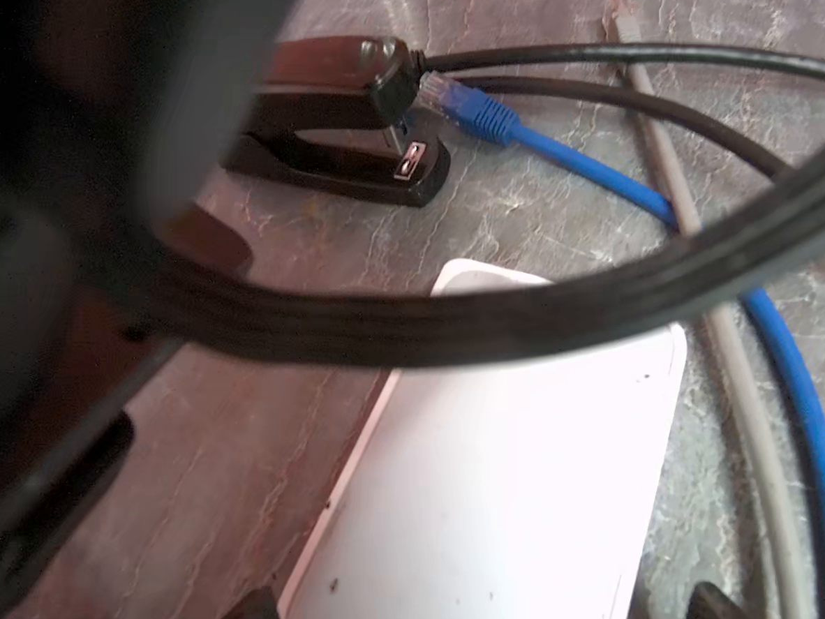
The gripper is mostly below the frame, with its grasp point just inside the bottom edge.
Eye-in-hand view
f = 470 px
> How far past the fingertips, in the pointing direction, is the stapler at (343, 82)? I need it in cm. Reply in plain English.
Ignoring sideways offset, the stapler at (343, 82) is ahead of the fingertips along the gripper's pointing direction by 10.5 centimetres.
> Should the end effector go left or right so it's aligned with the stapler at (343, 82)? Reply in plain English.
The side of the gripper that the stapler at (343, 82) is on is the left.
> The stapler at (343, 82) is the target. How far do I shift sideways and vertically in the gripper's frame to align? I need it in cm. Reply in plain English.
The sideways and vertical offset from the gripper's axis to the stapler at (343, 82) is 4.1 centimetres left and 8.9 centimetres up.
